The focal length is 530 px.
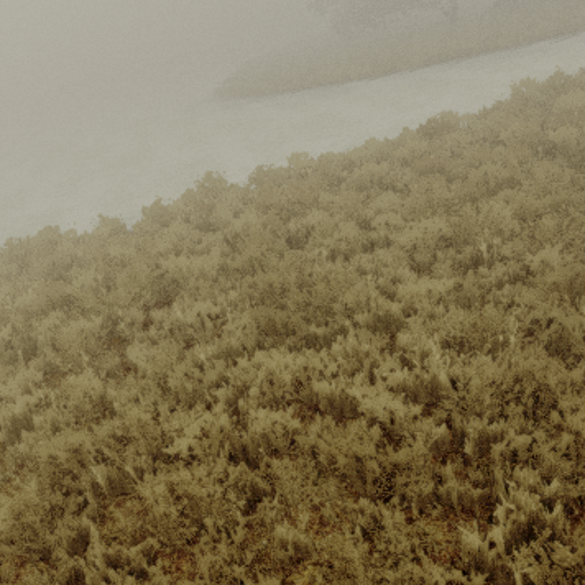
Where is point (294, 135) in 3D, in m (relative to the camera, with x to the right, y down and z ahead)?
(-0.05, -5.40, 18.42)

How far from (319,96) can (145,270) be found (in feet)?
62.7

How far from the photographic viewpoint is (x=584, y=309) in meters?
5.38

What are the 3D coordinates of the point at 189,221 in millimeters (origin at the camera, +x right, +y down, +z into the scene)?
(-2182, -1489, 10726)

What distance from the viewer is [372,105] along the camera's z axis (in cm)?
2010

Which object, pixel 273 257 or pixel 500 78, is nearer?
pixel 273 257

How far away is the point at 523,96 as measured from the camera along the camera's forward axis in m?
13.7

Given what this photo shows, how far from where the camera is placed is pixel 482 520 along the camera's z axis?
3.96 m

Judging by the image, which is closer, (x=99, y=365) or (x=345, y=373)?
(x=345, y=373)

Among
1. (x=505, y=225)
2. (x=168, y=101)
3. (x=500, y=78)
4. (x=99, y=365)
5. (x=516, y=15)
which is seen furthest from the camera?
(x=168, y=101)

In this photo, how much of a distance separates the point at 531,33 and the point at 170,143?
52.8ft

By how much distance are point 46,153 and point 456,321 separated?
27.8 m

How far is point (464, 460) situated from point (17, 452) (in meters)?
4.14

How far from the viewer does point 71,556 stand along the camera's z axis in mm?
3880

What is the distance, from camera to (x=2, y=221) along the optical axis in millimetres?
15783

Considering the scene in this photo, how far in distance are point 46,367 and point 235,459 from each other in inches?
129

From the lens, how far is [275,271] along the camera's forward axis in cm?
722

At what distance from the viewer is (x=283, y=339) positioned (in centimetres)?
593

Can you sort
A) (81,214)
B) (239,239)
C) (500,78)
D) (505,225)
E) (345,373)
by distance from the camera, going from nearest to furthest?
(345,373) < (505,225) < (239,239) < (81,214) < (500,78)

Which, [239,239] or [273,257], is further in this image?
[239,239]

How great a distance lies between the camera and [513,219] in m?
7.51

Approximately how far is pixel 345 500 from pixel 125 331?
12.1 feet

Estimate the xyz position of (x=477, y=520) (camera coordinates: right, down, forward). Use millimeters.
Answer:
(1252, 1599, 3968)
